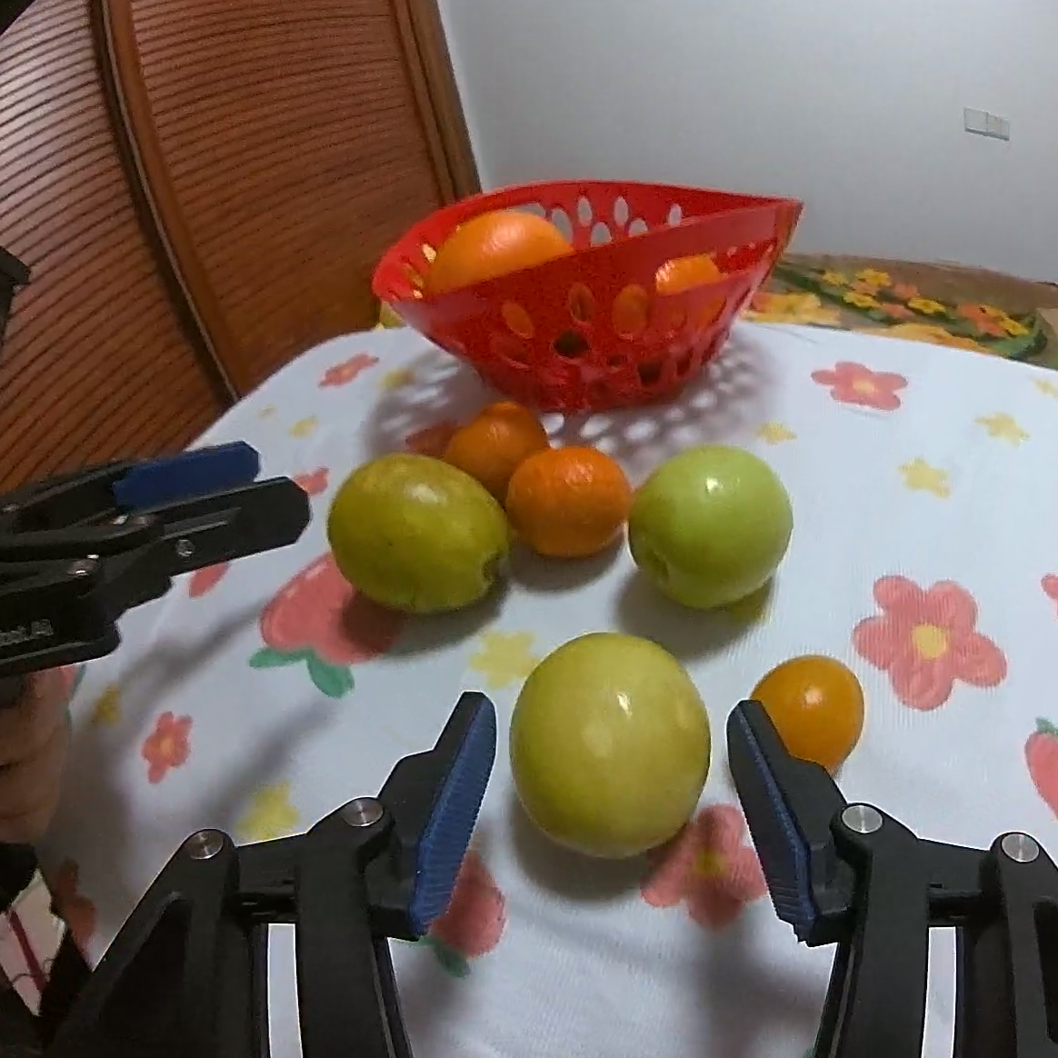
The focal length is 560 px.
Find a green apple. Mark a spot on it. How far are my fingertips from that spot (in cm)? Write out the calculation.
Where the fingertips would meet: at (616, 715), depth ≈ 12.9 cm
Green apple: at (710, 524), depth ≈ 15.7 cm
Ahead = object depth - fingertip depth = 15.7 - 12.9 = 2.8 cm
Right of the fingertips ≈ 2.7 cm
Down from the fingertips ≈ -4.7 cm
Distance = sqrt(ahead^2 + right^2 + down^2) = sqrt(2.8^2 + 2.7^2 + (-4.7)^2) = 6.1 cm
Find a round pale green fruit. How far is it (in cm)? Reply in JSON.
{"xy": [610, 757], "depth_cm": 10.7}
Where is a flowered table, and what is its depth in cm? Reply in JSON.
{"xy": [1035, 469], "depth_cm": 21.2}
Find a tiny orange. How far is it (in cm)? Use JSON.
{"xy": [810, 710], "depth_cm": 12.9}
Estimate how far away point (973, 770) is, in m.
0.132
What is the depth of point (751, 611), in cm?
18.6
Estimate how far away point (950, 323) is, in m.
0.902
